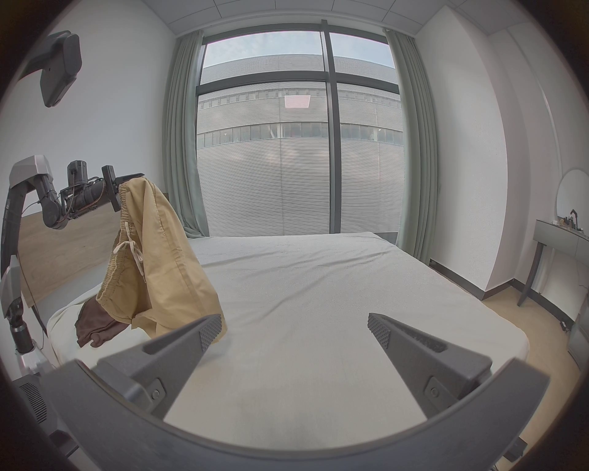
Operator: what depth is pixel [216, 365] at
(Unit: cm)
Robot: 30 cm
Operator: Depth check: which is nearer the camera, pixel [425, 142] or pixel [246, 286]?
Robot: pixel [246, 286]
Operator: How far from the camera would you say pixel [264, 150] is? (Unit: cm)
Robot: 141 cm
Operator: How far is pixel [388, 176] from where the picture was taken? (Unit: cm)
Robot: 138 cm
Operator: What is the distance between the camera and pixel [377, 123]? (Unit: cm)
Robot: 127 cm
Operator: What's the camera's distance to pixel [306, 194]? (Unit: cm)
Robot: 155 cm
